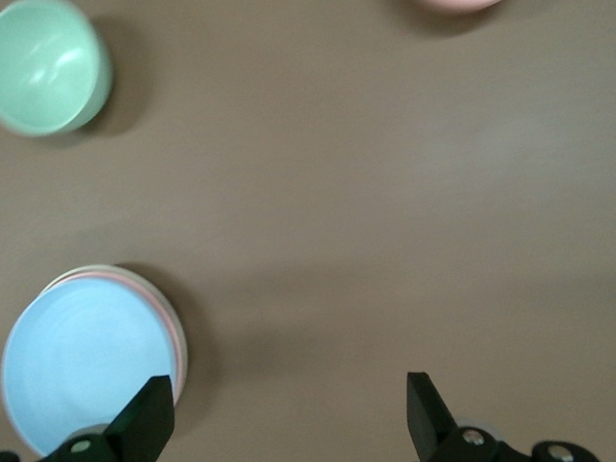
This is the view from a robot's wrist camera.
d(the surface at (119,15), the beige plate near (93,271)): 289 millimeters
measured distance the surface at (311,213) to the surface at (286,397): 206 millimeters
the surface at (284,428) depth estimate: 438 millimeters
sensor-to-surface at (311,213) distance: 425 millimeters
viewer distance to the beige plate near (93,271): 427 millimeters
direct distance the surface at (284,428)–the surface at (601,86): 475 millimeters
